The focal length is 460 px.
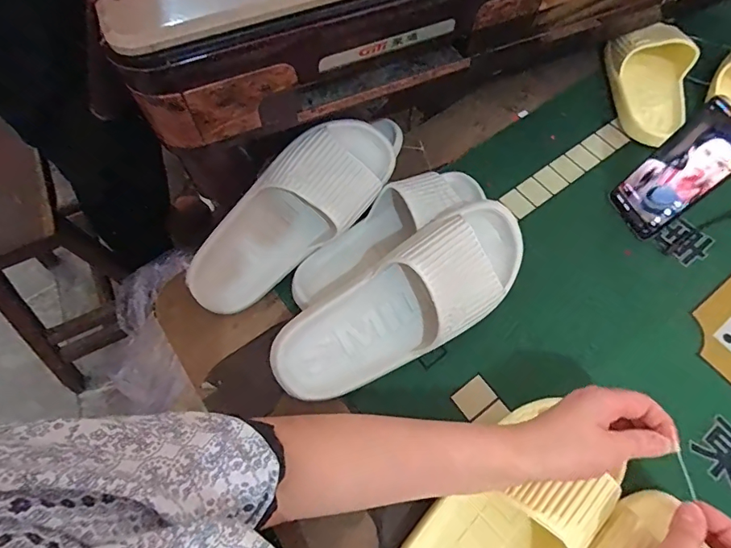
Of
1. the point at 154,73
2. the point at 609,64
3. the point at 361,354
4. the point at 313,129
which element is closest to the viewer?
the point at 154,73

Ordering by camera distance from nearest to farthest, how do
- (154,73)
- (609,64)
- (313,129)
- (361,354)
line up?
(154,73), (361,354), (313,129), (609,64)

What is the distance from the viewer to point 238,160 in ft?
1.701

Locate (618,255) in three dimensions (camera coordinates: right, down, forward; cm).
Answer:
(30.9, -2.3, 55.5)

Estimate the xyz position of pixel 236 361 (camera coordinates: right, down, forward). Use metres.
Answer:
(-0.142, 0.095, 0.516)

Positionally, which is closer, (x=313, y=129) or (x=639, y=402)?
(x=639, y=402)

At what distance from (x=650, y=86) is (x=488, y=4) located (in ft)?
1.135

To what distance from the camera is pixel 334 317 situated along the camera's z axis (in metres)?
0.466

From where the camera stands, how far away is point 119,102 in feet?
1.790

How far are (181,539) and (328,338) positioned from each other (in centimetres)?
22.9

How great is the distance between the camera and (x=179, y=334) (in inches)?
19.67

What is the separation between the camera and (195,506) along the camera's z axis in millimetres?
297

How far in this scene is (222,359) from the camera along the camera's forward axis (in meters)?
0.509

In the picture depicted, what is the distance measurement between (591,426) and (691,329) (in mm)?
242

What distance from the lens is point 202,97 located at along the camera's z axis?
0.405 metres

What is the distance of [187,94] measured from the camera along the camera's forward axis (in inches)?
15.66

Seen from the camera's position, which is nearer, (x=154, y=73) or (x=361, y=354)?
(x=154, y=73)

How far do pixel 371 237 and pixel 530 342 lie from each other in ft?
0.700

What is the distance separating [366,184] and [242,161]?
146 millimetres

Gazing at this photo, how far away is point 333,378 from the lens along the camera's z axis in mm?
469

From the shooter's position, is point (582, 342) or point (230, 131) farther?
point (582, 342)

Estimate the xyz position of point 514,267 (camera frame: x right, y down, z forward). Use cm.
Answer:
(16.1, -0.8, 49.4)

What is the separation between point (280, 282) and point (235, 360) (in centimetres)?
9.8
